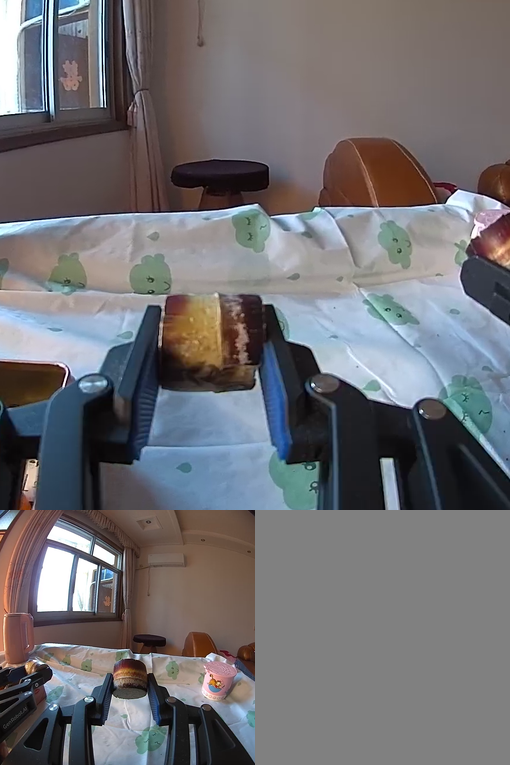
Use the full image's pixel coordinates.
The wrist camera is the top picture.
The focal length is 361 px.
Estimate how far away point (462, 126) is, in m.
2.006
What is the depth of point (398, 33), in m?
1.946
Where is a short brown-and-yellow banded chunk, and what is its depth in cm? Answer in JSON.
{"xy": [209, 342], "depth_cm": 9.6}
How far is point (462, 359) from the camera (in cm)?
22.3
